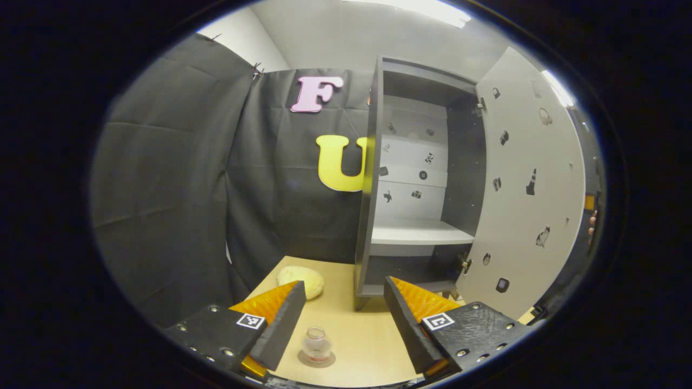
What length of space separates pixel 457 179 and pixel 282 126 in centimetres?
90.5

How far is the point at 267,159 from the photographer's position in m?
0.82

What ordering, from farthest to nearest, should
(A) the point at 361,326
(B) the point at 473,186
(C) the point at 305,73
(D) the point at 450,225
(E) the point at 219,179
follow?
(C) the point at 305,73 → (E) the point at 219,179 → (D) the point at 450,225 → (B) the point at 473,186 → (A) the point at 361,326

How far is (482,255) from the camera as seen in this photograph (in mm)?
375

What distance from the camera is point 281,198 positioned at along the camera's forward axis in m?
0.85

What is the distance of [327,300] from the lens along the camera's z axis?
1.839 feet

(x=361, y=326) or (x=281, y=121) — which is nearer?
(x=361, y=326)

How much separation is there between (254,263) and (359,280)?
2.280ft

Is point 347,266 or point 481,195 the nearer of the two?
point 481,195

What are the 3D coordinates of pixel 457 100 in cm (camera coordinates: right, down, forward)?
(47.1, -46.1, 50.3)

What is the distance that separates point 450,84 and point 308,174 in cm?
76.9

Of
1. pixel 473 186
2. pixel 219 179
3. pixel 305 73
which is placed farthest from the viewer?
pixel 305 73

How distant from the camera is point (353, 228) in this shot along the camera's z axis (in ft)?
2.80

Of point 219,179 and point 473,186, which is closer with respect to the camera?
point 473,186

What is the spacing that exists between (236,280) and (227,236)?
1.074 feet

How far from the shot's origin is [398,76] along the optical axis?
0.42m

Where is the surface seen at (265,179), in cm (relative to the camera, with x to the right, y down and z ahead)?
(-41.1, -10.1, 81.9)

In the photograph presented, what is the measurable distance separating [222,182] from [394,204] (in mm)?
860

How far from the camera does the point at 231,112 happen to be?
0.69m

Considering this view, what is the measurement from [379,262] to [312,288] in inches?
11.78

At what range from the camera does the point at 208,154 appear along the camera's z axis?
2.013 ft

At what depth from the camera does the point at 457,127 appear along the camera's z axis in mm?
585

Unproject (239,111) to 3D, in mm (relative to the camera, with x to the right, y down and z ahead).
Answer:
(-606, -554, 733)
